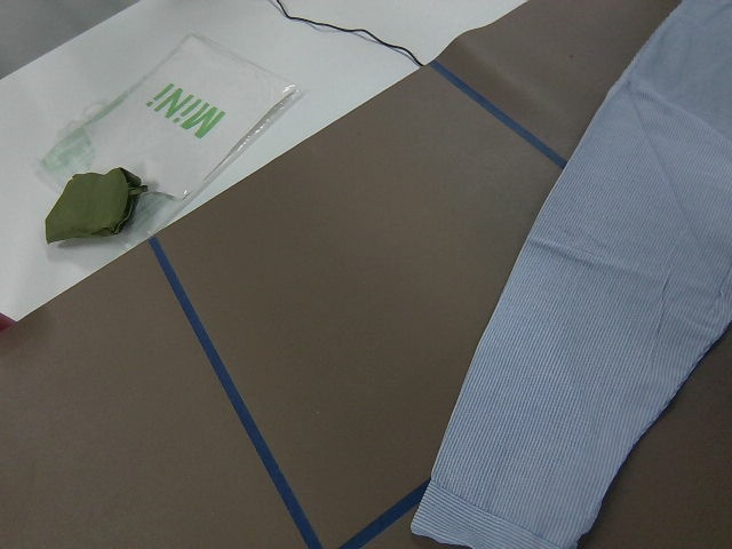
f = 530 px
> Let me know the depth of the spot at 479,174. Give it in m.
0.566 metres.
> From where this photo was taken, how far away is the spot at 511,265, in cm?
I'd say 50.7 centimetres.
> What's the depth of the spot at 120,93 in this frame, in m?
It's 0.926 metres away.
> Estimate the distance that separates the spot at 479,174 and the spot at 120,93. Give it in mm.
My estimate is 690 millimetres.
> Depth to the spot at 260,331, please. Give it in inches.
Around 20.6 inches.
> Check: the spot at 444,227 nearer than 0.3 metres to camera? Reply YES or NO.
NO
